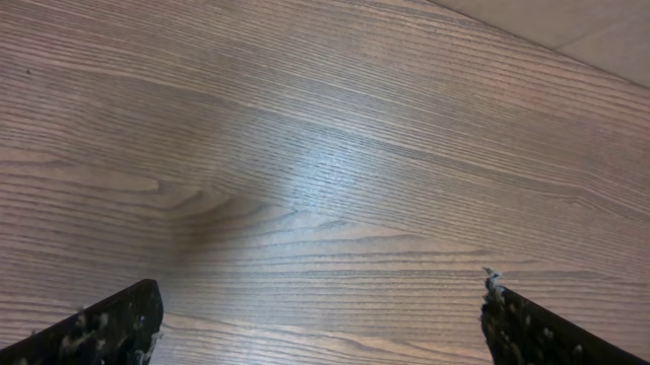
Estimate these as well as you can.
Input: Is the spot at (467, 92) in excess of 10 inches from the lens?
Output: Yes.
Input: Find the depth of the spot at (262, 38). Round it. Reply in plain English.
Output: Maybe 13 inches.
Input: Please tell me the depth of the spot at (336, 298) as seen from the camera. Round it. Reply in plain English.
Output: Approximately 14 inches.
Input: Which is nearest the camera out of the spot at (298, 300) and the spot at (127, 70)? Reply in plain English.
Output: The spot at (127, 70), by the look of it.
Input: Distance from the spot at (127, 70) to the spot at (298, 300)? Round it. Reply in plain English.
Output: Around 11 inches, point to point.
Input: What is the distance between the camera and the spot at (437, 342)? Round it. Reply in plain English.
Output: Close to 15 inches.
Input: What's the camera depth reading for the spot at (572, 16)? Round it. Reply in plain English.
Output: I'd estimate 13 inches.
